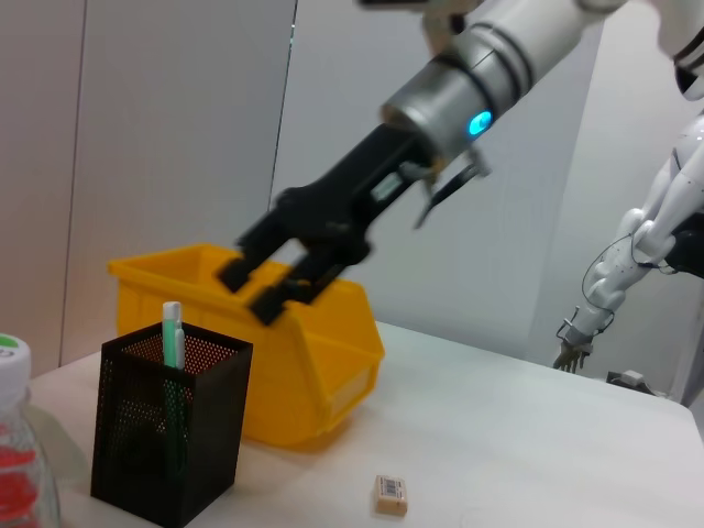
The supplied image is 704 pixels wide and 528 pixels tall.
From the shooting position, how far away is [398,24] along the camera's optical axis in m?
0.876

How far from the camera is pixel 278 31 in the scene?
883 millimetres

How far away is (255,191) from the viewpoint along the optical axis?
927 mm

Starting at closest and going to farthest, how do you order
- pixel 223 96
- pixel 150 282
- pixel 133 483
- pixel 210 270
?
pixel 133 483, pixel 150 282, pixel 210 270, pixel 223 96

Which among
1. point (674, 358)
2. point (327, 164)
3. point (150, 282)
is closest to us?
point (150, 282)

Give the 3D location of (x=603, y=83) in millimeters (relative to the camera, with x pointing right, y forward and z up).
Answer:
(924, 2417, 658)

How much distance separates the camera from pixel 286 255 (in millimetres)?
990

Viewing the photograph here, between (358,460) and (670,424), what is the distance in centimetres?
39.5

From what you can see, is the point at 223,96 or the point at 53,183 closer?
the point at 53,183

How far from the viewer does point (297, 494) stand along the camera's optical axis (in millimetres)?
494

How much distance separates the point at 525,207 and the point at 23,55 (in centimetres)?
60.7

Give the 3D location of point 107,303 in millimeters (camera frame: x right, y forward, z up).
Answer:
(-238, 676, -36)

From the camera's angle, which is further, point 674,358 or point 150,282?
point 674,358

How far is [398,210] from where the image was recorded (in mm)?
925

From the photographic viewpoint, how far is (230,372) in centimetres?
44.4

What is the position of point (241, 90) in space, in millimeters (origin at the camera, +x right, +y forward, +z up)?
(-127, 826, 217)

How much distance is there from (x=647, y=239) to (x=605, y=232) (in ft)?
2.249

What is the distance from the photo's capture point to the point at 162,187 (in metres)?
0.717

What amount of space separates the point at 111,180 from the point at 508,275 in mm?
520

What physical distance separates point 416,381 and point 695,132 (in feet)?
5.047

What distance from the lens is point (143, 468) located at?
16.95 inches

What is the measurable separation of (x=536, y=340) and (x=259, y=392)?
90.42 inches

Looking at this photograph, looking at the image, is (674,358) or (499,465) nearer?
(499,465)
